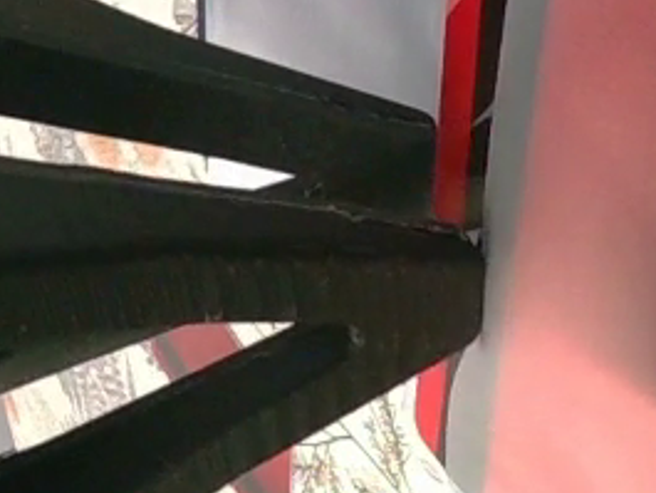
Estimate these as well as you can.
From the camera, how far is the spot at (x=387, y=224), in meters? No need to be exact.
Roughly 0.11 m from the viewpoint.

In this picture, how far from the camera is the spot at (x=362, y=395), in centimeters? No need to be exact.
The camera is 12 cm from the spot at (x=362, y=395).

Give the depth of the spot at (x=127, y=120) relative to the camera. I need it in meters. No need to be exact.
The spot at (x=127, y=120) sits about 0.13 m away.

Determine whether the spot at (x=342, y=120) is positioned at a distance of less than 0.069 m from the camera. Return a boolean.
False

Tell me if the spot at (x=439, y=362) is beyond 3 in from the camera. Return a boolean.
True

